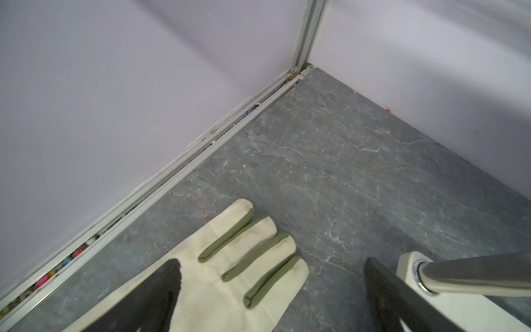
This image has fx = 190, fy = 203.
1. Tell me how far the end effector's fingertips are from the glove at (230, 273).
About 13.9 cm
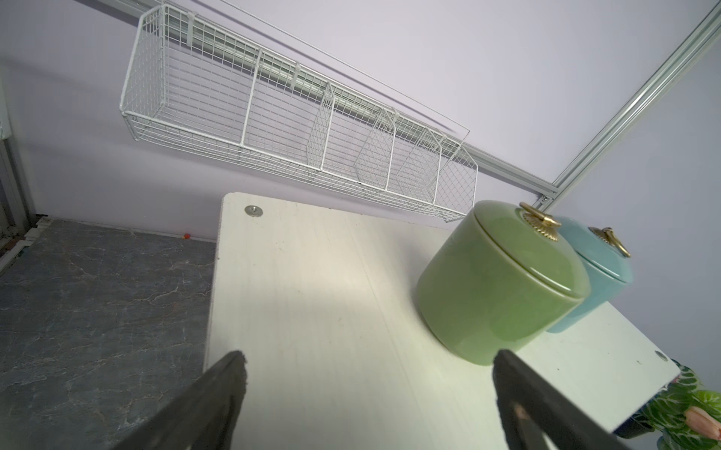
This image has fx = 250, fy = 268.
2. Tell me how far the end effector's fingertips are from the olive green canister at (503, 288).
About 8.9 cm
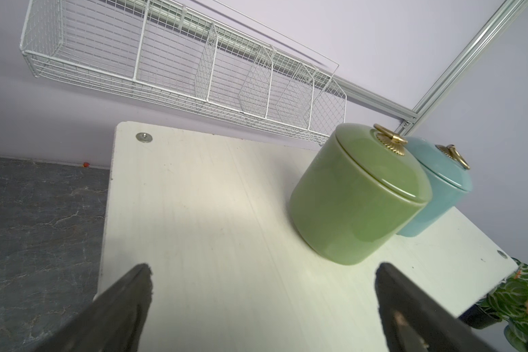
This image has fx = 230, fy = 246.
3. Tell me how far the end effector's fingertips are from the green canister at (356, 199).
About 8.4 cm
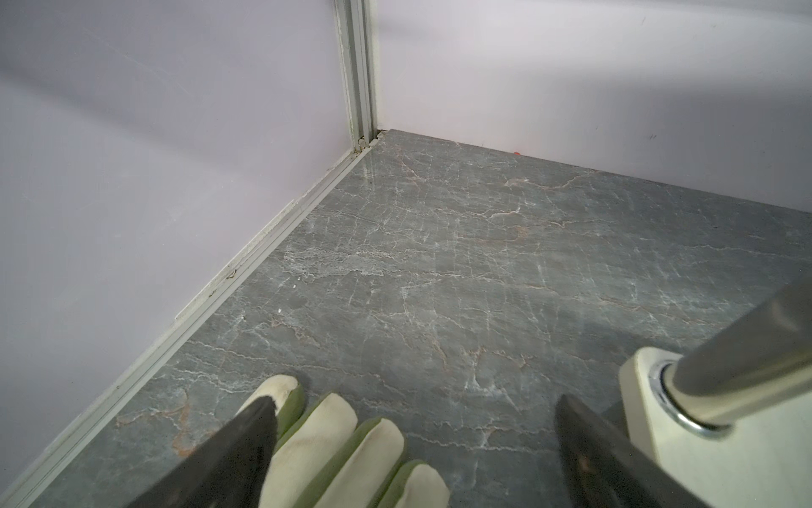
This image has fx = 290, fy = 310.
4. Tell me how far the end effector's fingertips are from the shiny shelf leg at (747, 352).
About 11.6 cm
